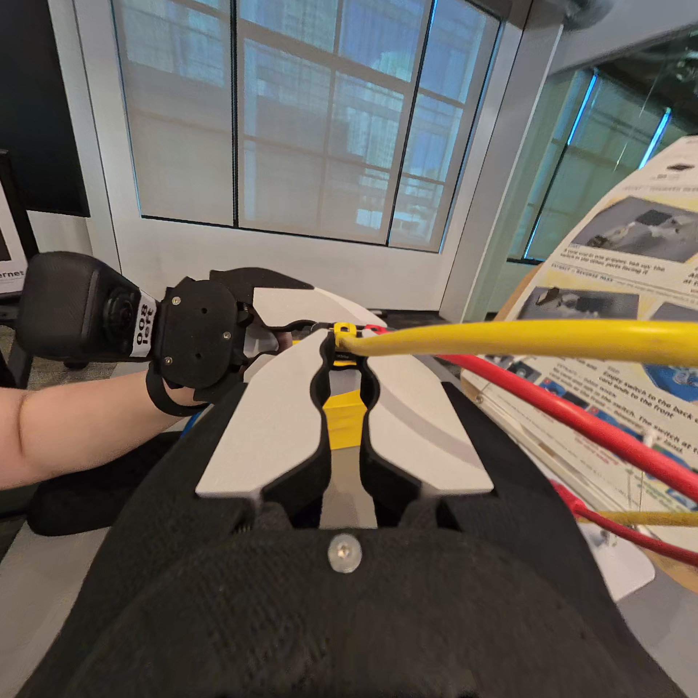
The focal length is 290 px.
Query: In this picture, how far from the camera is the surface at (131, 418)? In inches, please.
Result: 11.6 in
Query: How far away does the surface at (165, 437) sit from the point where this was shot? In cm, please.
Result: 42.4 cm
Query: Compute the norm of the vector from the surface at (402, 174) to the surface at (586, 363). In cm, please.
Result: 319.9 cm
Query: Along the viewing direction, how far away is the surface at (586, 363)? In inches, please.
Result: 13.3 in
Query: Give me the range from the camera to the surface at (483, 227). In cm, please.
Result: 312.5 cm
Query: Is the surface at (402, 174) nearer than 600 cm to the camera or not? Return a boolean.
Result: True
